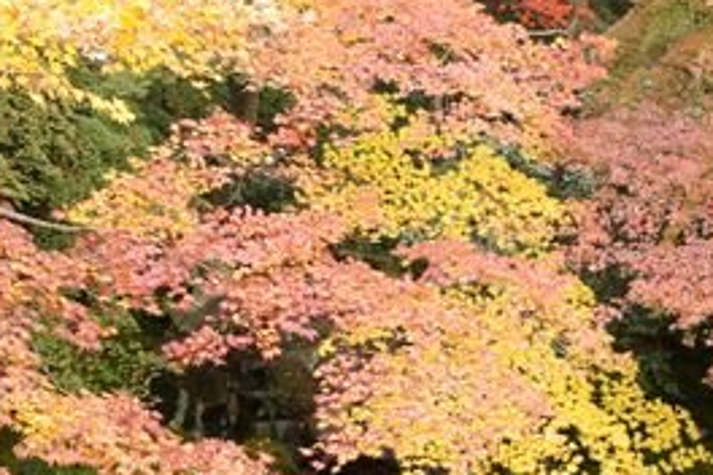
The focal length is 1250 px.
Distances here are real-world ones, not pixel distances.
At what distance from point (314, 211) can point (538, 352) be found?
280 cm

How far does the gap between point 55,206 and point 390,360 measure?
13.1ft

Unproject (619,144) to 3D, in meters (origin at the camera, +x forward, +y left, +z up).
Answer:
(14.72, -3.14, 1.11)

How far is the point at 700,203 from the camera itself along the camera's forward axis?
46.1 feet

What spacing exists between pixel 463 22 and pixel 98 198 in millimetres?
5003

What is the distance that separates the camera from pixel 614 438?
42.8ft

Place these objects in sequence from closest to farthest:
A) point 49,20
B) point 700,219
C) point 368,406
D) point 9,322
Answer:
point 49,20, point 9,322, point 368,406, point 700,219

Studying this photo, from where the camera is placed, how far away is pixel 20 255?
419 inches

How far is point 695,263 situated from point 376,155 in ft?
12.6

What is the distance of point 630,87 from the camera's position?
627 inches

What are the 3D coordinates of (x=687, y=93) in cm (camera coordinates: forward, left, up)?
(1561, -420, 184)

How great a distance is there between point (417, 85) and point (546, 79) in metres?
2.21

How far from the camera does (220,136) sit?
13045 mm

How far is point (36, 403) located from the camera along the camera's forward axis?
9755 millimetres

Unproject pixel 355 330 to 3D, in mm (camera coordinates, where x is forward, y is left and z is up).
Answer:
(12538, 2, -936)

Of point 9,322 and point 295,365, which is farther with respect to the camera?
point 295,365

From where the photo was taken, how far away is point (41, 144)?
13830mm

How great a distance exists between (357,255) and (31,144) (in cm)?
535

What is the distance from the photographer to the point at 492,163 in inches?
563

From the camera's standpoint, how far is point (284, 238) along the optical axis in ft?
40.7

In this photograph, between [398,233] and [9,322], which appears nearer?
[9,322]

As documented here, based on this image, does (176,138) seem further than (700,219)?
No

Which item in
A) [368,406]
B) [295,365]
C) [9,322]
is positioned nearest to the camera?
[9,322]
